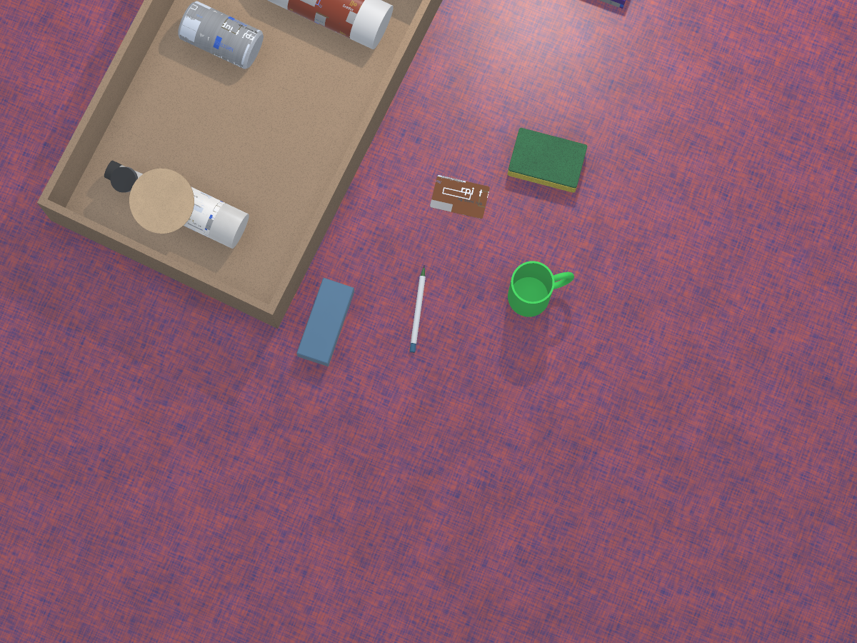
<question>Can you tell how far the pen at (418, 311) is from the camera?</question>
<answer>3.19 m</answer>
<question>the camera and the sponge at (547, 160) less than 6.4 m apart? Answer yes or no.</question>
<answer>yes</answer>
<question>Check whether the distance from the camera to the card at (460, 196) exceeds 1.7 m. Answer yes or no.</question>
<answer>yes</answer>
<question>how far away is the mug at (534, 288) from the camera in this shot</question>
<answer>3.20 m</answer>
<question>Checking: how far is the surface at (186, 156) from my camera right now?</question>
<answer>3.23 m</answer>
<question>Give the depth of the surface at (124, 456) relative to the camera.</question>
<answer>3.15 m</answer>
